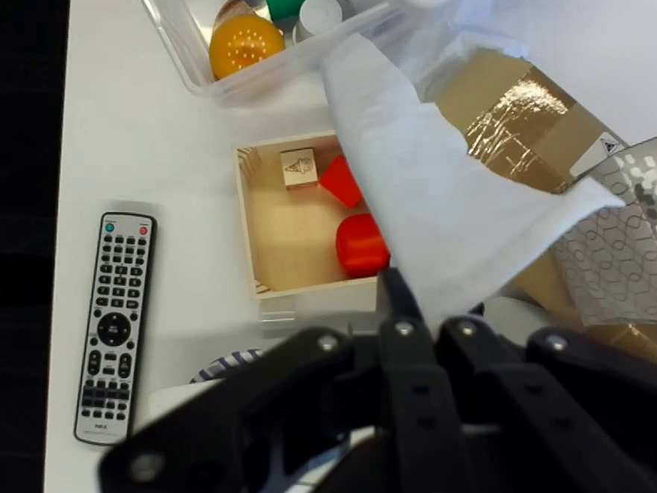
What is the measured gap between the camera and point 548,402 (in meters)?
0.10

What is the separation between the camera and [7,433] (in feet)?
3.97

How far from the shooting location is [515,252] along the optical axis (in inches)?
6.16

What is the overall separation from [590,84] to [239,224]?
1.192 feet

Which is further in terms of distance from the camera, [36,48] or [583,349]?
[36,48]

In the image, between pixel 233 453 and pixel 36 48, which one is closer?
pixel 233 453

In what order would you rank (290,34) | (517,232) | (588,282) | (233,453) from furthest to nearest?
(290,34), (588,282), (517,232), (233,453)

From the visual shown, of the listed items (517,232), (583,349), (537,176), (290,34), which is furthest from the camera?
(290,34)

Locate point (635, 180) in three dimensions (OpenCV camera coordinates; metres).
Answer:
(0.183, -0.040, 0.337)

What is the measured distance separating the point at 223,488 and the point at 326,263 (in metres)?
0.43

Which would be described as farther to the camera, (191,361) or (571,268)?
(191,361)

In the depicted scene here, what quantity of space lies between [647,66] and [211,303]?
476 millimetres

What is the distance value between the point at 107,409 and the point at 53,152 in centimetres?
99.4

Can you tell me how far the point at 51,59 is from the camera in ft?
4.29

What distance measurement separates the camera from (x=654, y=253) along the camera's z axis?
33.8 centimetres

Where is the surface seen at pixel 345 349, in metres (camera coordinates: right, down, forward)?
(0.004, 0.022, 0.119)

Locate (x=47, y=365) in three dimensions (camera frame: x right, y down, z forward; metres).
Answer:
(-0.646, 0.273, 1.224)

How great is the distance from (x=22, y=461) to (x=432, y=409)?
1396 millimetres

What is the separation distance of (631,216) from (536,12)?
0.954ft

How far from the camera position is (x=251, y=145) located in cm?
47.1

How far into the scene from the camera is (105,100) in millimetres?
520

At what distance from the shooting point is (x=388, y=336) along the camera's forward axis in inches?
4.95

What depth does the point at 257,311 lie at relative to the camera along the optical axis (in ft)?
1.67
